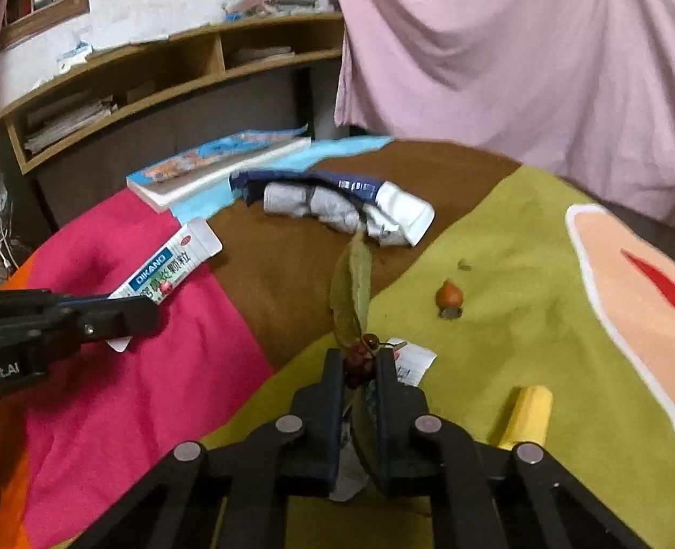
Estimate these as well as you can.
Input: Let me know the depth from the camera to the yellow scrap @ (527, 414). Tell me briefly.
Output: I'd say 3.6 in.
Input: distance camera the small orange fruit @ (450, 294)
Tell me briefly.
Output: 6.2 in or so.
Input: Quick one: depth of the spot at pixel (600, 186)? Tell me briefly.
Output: 26.9 in, roughly.
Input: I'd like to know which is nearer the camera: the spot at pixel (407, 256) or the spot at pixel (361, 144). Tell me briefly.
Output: Pretty sure it's the spot at pixel (407, 256).
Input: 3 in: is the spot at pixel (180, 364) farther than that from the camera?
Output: yes
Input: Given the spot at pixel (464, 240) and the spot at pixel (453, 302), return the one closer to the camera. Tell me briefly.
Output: The spot at pixel (453, 302) is nearer the lens.
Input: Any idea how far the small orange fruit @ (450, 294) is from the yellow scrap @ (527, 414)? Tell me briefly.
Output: roughly 3.0 in
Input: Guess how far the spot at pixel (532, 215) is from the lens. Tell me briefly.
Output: I'd estimate 7.7 in.
